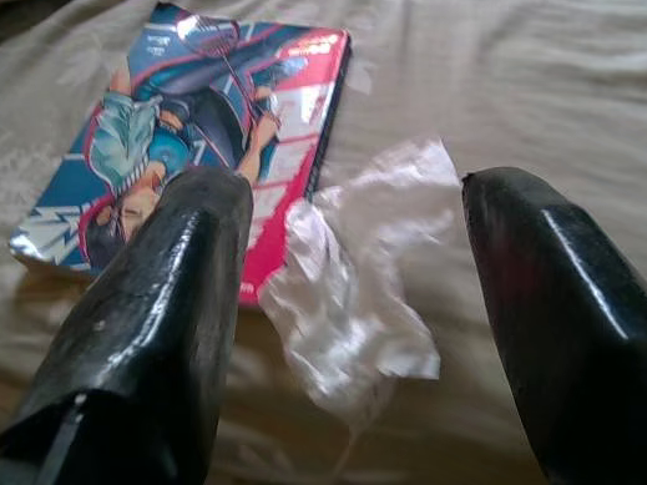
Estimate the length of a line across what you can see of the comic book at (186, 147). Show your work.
Real size ≈ 15.9 cm
Opposite edges: (86, 123), (316, 178)
Apparent size = √((316 - 86)² + (178 - 123)²) = 236 px
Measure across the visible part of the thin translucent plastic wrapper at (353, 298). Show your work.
Real size ≈ 14.9 cm
Opposite edges: (340, 417), (369, 165)
Apparent size = √((369 - 340)² + (417 - 165)²) = 254 px
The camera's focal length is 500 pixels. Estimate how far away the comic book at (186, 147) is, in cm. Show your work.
Depth = focal length · real size / apparent size = 500 · 15.9 / 236 = 33.7 cm
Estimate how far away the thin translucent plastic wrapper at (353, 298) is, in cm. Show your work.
Depth = focal length · real size / apparent size = 500 · 14.9 / 254 = 29.3 cm
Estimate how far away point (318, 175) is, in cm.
31.9
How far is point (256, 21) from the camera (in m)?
0.403
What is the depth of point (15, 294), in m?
0.283
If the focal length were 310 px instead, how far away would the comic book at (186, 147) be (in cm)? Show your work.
Depth = focal length · real size / apparent size = 310 · 15.9 / 236 = 20.9 cm
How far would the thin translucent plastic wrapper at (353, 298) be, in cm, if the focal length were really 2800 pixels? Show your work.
Depth = focal length · real size / apparent size = 2800 · 14.9 / 254 = 164.3 cm
